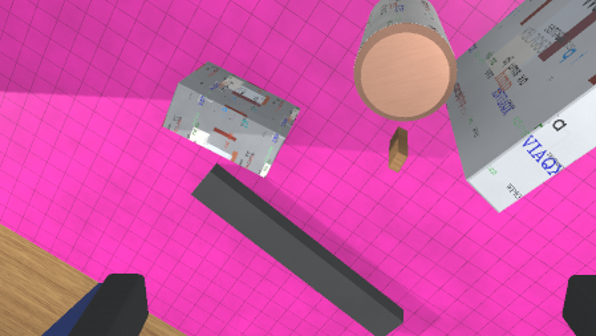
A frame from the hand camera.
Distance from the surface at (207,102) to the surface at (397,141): 14.6 centimetres
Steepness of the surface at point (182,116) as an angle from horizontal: 0 deg
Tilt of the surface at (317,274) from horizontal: 0 deg
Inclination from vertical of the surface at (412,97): 90 deg
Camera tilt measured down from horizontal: 61 deg
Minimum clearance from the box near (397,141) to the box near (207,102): 7.9 centimetres
